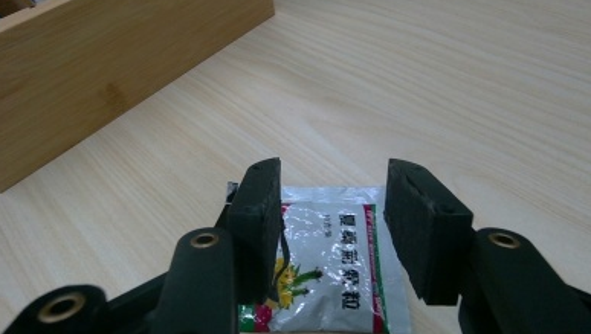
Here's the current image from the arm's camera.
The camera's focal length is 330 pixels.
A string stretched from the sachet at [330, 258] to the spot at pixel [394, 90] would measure 12.4 centimeters.
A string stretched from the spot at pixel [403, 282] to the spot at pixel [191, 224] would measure 10.7 centimeters.
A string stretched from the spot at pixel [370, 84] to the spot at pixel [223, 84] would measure 10.2 centimeters.
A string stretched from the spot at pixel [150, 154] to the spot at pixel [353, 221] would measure 12.9 centimeters.
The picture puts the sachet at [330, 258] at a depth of 14.4 centimeters.
